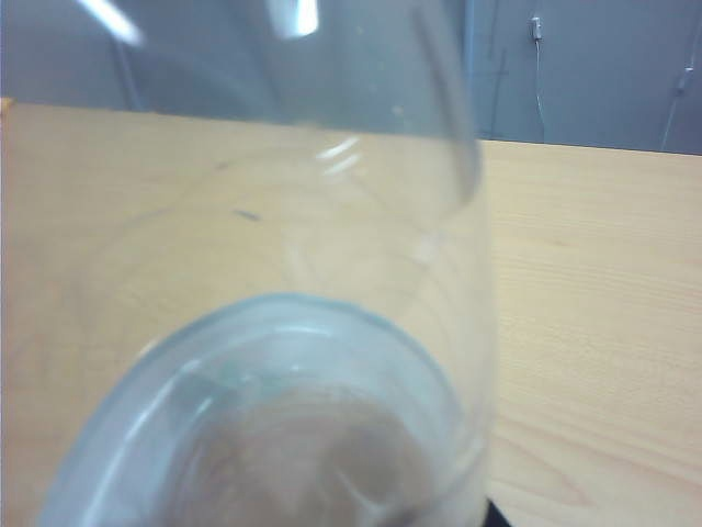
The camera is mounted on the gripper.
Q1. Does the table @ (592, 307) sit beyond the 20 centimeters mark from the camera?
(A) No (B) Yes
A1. B

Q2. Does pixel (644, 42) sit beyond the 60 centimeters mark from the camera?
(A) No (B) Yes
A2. B

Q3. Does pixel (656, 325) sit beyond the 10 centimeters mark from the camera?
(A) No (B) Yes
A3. B

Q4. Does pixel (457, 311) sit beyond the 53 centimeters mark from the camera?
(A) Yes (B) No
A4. B

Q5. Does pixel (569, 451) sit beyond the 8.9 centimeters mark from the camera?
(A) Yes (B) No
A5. A

